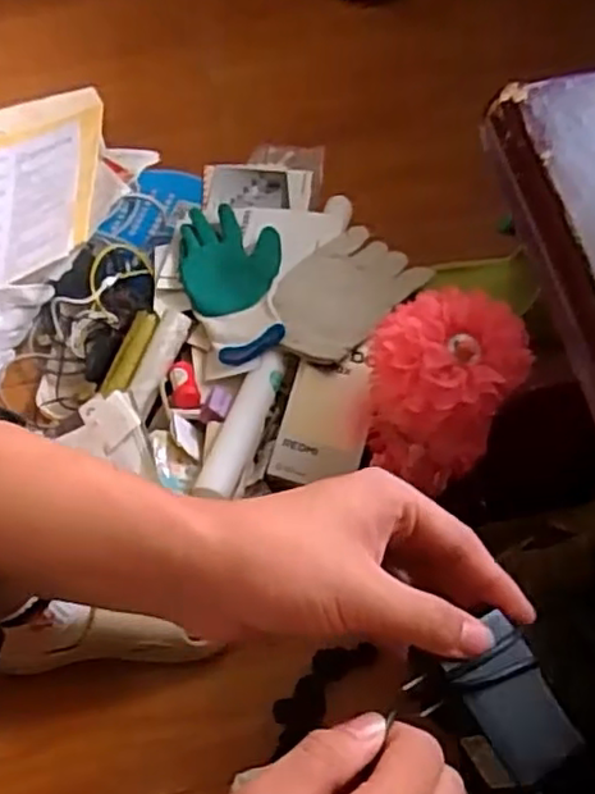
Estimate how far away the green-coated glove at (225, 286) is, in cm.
92.5
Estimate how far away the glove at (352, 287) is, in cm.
93.0
